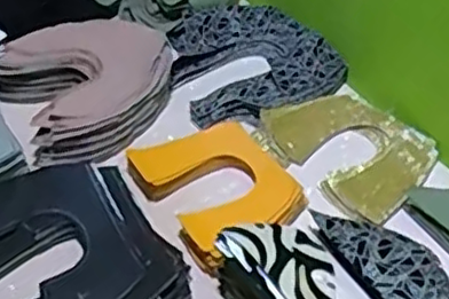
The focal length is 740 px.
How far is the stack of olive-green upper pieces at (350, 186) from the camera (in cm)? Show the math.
Edge pixels: (261, 114), (404, 202)
Physical size ≈ 17.6 cm
Size in the image = √((404 - 261)² + (202 - 114)²) = 168 px
Distance = focal length × physical size / size in the image = 740 × 17.6 / 168 = 77.5 cm
